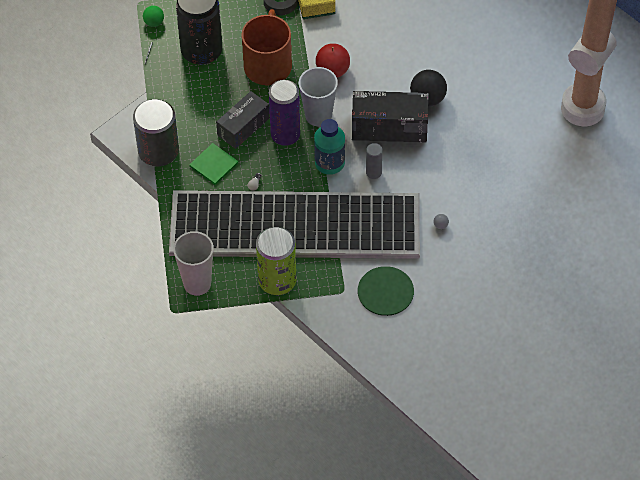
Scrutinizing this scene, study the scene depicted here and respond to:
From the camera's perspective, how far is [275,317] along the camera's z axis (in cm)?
437.5

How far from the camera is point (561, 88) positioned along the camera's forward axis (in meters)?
3.822

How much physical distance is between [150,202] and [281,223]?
934mm

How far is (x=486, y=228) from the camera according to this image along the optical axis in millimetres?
3660

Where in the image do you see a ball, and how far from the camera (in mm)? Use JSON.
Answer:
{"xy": [153, 16], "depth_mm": 3875}

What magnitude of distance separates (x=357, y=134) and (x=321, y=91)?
105 mm

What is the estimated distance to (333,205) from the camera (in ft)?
12.035

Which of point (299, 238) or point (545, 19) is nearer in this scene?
point (299, 238)

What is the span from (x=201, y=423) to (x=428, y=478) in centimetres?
47.3

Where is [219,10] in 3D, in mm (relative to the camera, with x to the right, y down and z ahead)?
(-181, -414, 3777)

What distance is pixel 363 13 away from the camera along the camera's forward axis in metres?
3.920

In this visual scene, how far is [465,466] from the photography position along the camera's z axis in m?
3.413

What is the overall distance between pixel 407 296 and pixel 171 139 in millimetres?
504

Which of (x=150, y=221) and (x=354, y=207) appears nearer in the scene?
(x=354, y=207)

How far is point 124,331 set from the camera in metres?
4.360

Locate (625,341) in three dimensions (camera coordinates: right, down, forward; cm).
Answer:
(51.6, 17.1, 353.6)

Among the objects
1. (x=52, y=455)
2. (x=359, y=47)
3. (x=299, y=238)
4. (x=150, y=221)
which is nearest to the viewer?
(x=299, y=238)

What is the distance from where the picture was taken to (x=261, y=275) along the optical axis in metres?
3.554
